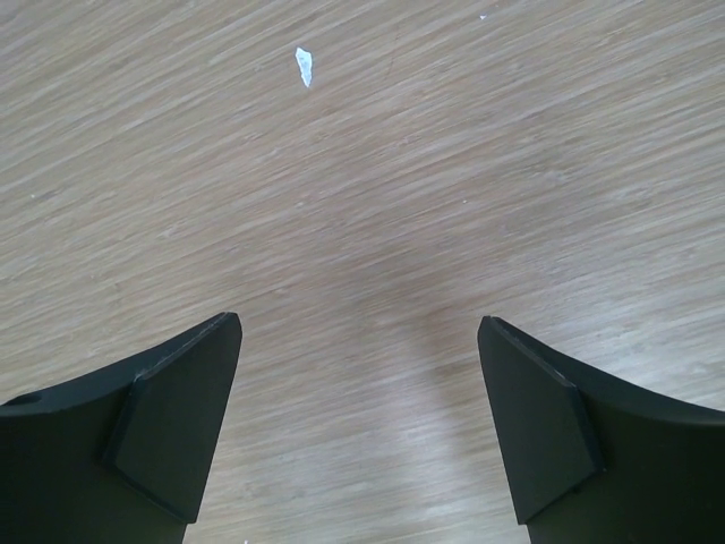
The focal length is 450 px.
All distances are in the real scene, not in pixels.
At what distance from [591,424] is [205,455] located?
0.097 m

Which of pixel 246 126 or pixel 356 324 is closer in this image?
pixel 356 324

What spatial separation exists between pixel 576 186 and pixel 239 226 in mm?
209

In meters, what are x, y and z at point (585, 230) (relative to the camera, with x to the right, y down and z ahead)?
(0.122, -0.023, 0.244)

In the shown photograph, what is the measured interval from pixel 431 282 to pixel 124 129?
255 mm

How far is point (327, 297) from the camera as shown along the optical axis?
0.278m

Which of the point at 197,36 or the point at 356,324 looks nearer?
the point at 356,324

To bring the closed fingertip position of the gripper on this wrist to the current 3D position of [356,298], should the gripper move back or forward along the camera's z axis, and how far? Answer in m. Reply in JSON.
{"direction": "forward", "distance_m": 0.124}

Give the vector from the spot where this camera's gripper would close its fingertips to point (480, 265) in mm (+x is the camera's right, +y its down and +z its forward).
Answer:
(70, -21, 107)

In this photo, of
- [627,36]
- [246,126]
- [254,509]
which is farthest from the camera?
[246,126]

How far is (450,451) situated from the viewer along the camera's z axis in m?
0.253

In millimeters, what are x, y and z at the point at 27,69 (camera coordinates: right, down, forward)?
(-275, -165, 359)

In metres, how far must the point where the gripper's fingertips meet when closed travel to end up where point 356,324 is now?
0.124

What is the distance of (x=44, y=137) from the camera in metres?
0.348

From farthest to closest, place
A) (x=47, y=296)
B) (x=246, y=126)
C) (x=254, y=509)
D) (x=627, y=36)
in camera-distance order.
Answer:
(x=47, y=296)
(x=246, y=126)
(x=254, y=509)
(x=627, y=36)

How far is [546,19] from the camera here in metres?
0.257

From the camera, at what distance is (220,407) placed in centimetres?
13.2

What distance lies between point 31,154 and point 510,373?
0.402 meters

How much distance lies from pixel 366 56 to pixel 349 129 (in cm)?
4.9

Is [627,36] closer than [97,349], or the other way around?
[627,36]

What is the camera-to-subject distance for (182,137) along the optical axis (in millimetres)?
314

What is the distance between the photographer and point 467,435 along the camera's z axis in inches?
9.88

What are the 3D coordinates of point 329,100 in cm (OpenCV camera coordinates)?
(-2.3, -11.1, 28.8)

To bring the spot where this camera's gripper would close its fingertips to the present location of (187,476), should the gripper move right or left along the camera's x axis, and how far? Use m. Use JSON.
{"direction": "left", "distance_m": 0.041}

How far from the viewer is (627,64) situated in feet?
0.802

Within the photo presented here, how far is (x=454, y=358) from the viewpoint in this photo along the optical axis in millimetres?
256

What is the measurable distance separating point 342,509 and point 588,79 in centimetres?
28.9
